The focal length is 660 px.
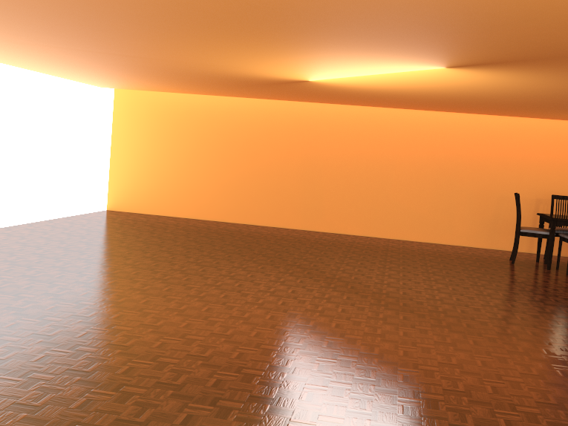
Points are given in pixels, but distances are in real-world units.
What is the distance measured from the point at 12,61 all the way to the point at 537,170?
6345 mm

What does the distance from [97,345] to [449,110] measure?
19.1ft

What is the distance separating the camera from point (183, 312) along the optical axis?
416cm

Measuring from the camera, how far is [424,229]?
8.78 m

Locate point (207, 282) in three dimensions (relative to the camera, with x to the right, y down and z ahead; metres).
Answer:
(-0.59, 0.54, 5.11)

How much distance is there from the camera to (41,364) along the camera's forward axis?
3.03 meters

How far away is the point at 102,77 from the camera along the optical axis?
7.40 metres

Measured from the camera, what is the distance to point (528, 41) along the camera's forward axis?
3297 mm

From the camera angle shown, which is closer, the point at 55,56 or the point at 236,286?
the point at 236,286

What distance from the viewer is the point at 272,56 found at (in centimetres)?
458

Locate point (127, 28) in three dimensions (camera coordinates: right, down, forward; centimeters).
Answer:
(-94, -111, 395)

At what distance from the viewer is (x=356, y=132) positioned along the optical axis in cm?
883

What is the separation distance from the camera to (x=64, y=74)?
24.4 ft

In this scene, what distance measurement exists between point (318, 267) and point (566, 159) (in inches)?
163

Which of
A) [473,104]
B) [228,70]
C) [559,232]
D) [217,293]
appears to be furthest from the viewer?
[559,232]

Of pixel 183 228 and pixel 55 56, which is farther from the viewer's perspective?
pixel 183 228

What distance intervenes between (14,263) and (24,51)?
1796 millimetres

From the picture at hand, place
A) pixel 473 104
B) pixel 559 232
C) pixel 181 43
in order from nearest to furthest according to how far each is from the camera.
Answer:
1. pixel 181 43
2. pixel 473 104
3. pixel 559 232

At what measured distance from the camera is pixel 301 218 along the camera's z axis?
9.06m

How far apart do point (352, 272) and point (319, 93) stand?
7.08 ft

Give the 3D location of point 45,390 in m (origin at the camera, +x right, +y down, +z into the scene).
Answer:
(-0.98, 0.73, 2.73)

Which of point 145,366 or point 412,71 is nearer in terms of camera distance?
point 145,366

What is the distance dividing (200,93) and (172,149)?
107 centimetres
